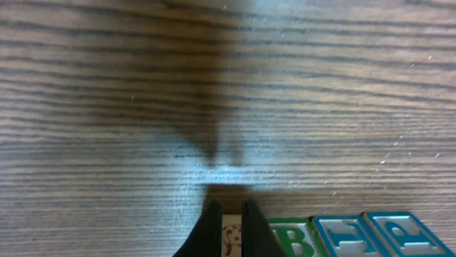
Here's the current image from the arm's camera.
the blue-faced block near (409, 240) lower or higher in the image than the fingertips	lower
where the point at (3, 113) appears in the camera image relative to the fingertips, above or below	above
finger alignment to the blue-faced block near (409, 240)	92 millimetres to the right and 29 millimetres down
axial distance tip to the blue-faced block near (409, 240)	8 millimetres
